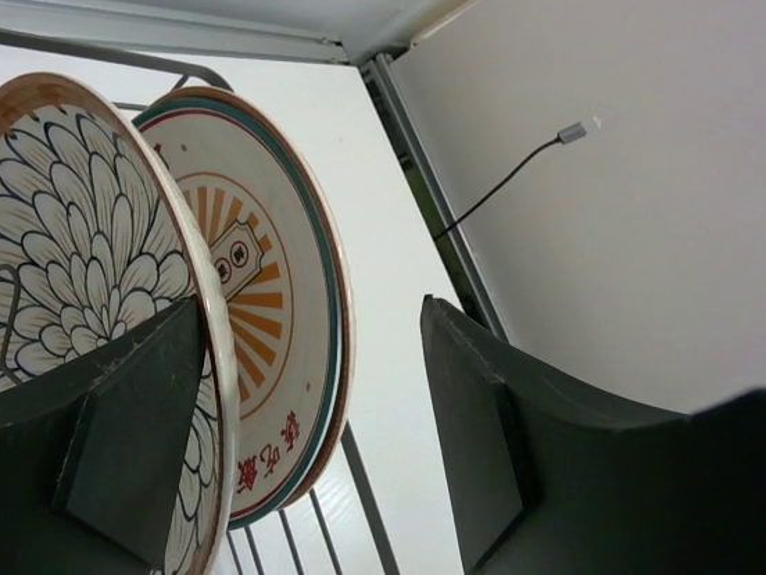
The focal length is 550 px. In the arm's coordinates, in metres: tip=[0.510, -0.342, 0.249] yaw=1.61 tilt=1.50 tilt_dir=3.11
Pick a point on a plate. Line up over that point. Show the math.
Plate: pixel (253, 193)
Where the gripper would land: (14, 452)
Offset right in the picture ≈ 0.017 m
Offset up in the picture ≈ 0.085 m
Picture right, in the arm's axes = (cos(yaw), sin(yaw)) = (cos(1.61), sin(1.61)) = (-0.039, 0.999)
Picture up, in the arm's axes = (-sin(yaw), cos(yaw)) = (-0.999, -0.039)
Move = offset right · picture right + offset up · picture up = 0.017 · (-0.039, 0.999) + 0.085 · (-0.999, -0.039) = (-0.086, 0.014) m
Goal = tip + move = (0.510, -0.342) + (-0.086, 0.014) = (0.424, -0.328) m
Length of the move = √((-0.086)² + 0.014²) = 0.087 m
Lined up already (within 0.02 m)? 0.087 ≥ 0.02, so no
